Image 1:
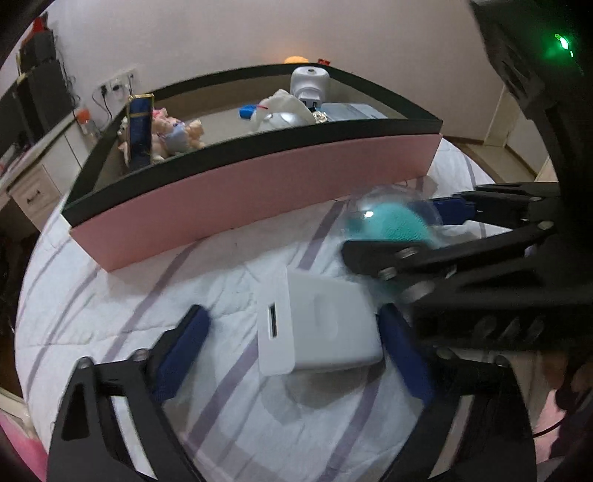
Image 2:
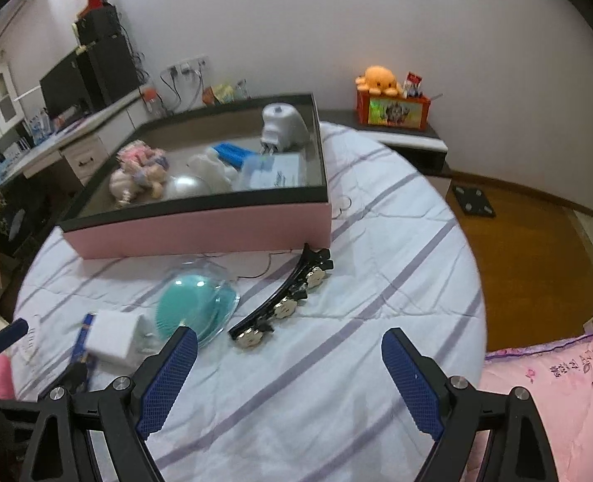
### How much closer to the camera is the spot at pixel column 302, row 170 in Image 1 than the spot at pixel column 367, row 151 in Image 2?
17.3 centimetres

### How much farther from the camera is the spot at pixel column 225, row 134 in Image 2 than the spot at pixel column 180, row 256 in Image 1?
23.1 centimetres

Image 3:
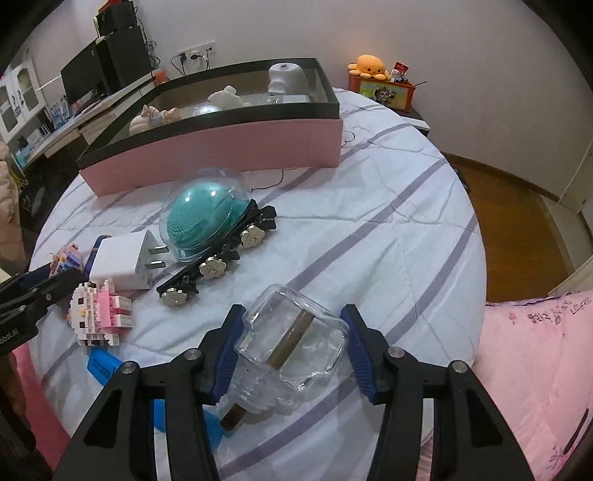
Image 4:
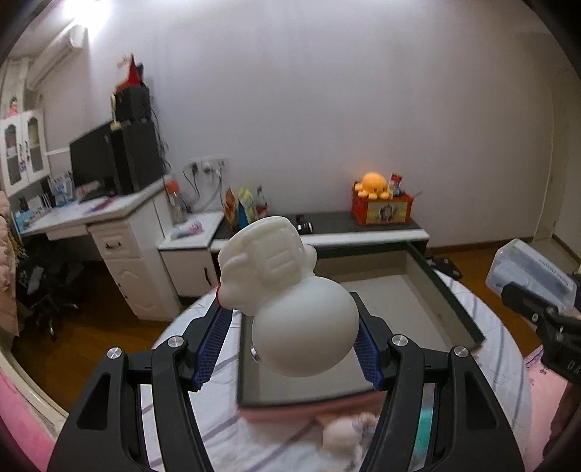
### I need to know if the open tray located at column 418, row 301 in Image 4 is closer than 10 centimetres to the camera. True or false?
False

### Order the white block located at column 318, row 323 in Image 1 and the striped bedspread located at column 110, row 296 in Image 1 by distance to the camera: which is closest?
The white block

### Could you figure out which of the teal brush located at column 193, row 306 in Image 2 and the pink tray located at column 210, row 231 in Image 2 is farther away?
The pink tray

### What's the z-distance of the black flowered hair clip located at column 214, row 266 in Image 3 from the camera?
Around 12.9 centimetres

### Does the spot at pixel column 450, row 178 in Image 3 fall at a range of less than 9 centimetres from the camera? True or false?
False

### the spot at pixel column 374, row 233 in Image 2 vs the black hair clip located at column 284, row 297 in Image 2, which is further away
The spot at pixel column 374, row 233 in Image 2

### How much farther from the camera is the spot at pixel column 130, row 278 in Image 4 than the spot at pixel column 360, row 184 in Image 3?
80.1 centimetres

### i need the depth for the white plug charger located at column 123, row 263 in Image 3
Around 12.2 centimetres

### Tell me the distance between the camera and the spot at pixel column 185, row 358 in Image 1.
Around 7.8 centimetres

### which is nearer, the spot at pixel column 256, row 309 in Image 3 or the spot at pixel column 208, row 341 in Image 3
The spot at pixel column 208, row 341 in Image 3

